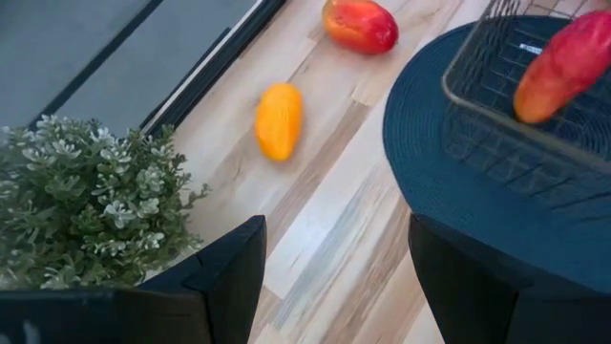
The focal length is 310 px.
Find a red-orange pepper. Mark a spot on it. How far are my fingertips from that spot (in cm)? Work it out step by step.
Where the fingertips would meet: at (337, 229), depth ≈ 11.0 cm
Red-orange pepper: at (563, 62), depth ≈ 31.6 cm
Forward = object depth - fingertip depth = 31.6 - 11.0 = 20.6 cm
Right of the fingertips ≈ 25.4 cm
Down from the fingertips ≈ -13.6 cm
Total distance = √(forward² + right² + down²) = √(20.6² + 25.4² + (-13.6)²) = 35.4 cm
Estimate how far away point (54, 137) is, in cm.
22.8
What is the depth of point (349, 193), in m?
0.392
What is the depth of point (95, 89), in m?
1.626
